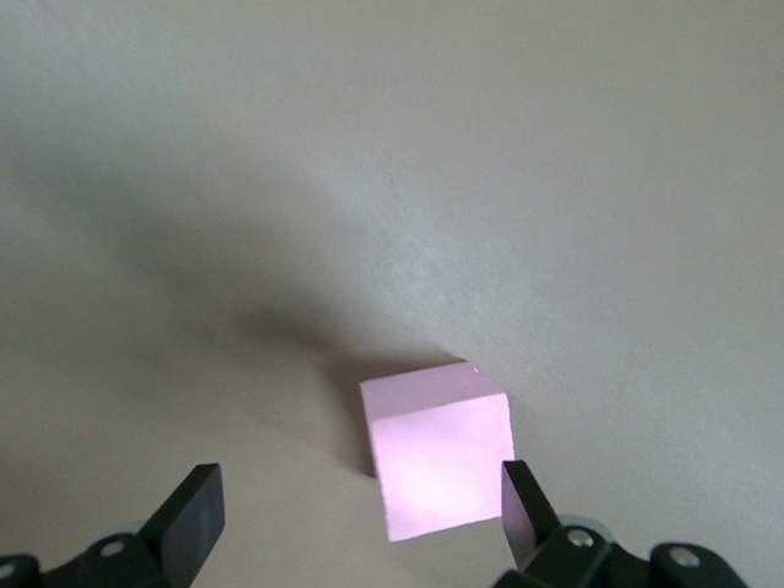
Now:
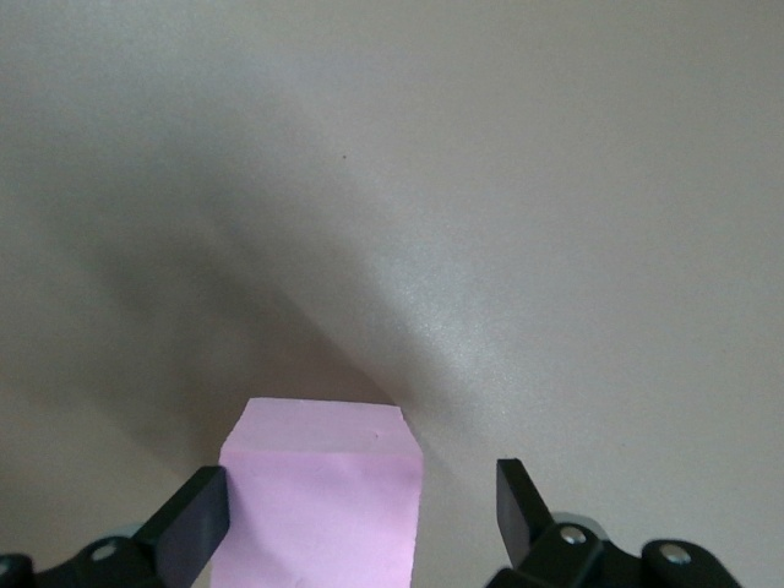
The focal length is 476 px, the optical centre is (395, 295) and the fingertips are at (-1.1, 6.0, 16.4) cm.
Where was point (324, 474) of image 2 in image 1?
[444, 421]
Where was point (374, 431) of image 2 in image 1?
[463, 384]
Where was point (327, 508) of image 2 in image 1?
[452, 443]
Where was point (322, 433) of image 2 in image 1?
[431, 391]
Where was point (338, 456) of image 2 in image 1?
[448, 406]
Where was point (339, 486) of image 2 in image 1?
[456, 427]
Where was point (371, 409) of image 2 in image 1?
[451, 369]
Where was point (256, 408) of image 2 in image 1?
[370, 388]
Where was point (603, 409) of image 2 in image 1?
[630, 321]
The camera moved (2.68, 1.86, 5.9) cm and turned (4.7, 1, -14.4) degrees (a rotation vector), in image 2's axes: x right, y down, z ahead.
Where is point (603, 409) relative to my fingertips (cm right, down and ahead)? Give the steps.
Same point in image 1: (630, 321)
Lens distortion: small
With the camera's turn undone = (630, 321) rotated by (-4.7, -1, 14.4) degrees = (604, 417)
Disparity in y = 417 - 409 = 8 px, too small to triangulate
Depth: about 21.5 cm
Right of the camera = (x - centre x) * depth / focal length = (603 - 395) * 21.5 / 476 = 9.4 cm
Down from the camera = (y - centre y) * depth / focal length = (409 - 295) * 21.5 / 476 = 5.1 cm
From the fingertips = (right, down, depth) - fingertips = (9.4, 5.1, 21.5) - (-1.1, 6.0, 16.4) = (10.5, -0.9, 5.1) cm
Between the fingers? no
